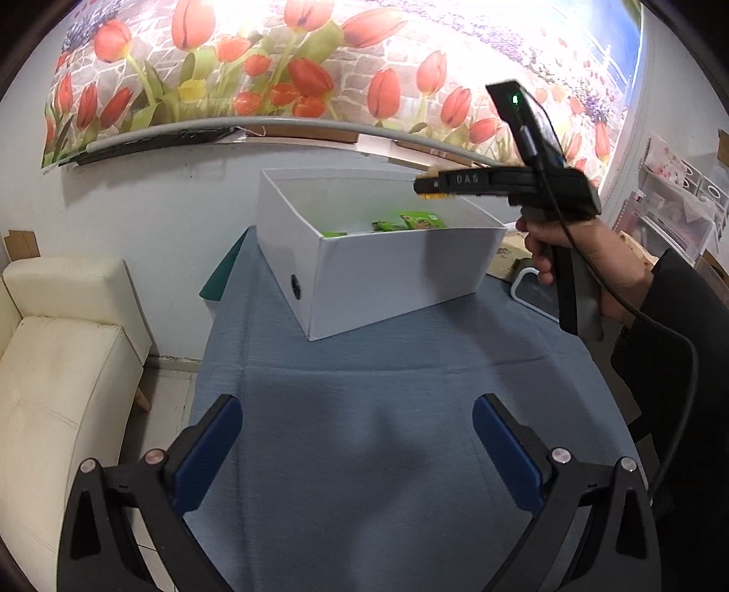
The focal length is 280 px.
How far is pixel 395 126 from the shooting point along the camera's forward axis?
0.422 m

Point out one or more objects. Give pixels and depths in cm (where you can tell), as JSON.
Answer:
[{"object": "cream sofa", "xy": [59, 364]}, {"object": "blue tablecloth", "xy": [365, 433], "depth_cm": 22.3}]

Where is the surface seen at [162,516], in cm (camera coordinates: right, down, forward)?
(-4.7, 4.8, 4.0)

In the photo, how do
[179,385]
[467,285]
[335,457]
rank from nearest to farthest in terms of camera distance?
[335,457] < [467,285] < [179,385]

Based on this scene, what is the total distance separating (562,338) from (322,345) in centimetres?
39.8

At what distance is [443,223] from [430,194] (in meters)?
0.217

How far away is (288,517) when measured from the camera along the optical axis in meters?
0.158

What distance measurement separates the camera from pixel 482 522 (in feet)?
0.566

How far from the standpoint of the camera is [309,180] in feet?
1.195

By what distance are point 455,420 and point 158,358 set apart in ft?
3.120

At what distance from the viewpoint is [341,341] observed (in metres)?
0.295

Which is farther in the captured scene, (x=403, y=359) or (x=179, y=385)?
(x=179, y=385)

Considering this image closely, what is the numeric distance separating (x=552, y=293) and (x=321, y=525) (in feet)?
1.525

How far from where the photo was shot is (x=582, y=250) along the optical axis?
0.490 ft

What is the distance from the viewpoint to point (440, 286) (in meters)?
0.346

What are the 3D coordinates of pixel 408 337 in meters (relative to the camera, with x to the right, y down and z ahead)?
(0.056, 0.027, 0.319)

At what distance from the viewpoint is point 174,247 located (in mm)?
529

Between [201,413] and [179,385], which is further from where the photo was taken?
[179,385]
